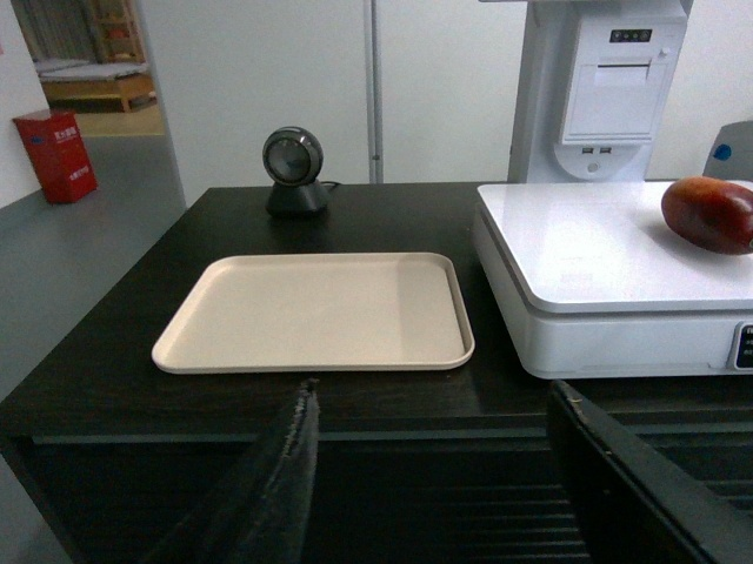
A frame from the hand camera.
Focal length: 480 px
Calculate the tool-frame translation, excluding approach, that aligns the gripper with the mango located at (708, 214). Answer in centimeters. right by 26.8; down by 7.8
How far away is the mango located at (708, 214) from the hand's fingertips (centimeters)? 41.4
